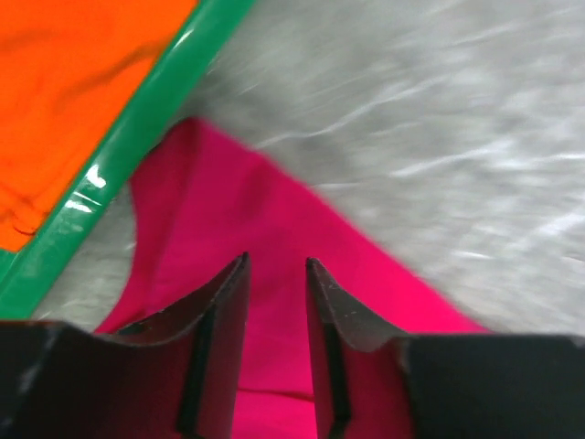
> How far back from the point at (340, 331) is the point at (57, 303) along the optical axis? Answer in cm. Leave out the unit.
10.1
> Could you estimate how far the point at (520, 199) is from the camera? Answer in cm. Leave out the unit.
24.8
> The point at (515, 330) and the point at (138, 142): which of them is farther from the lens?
point at (515, 330)
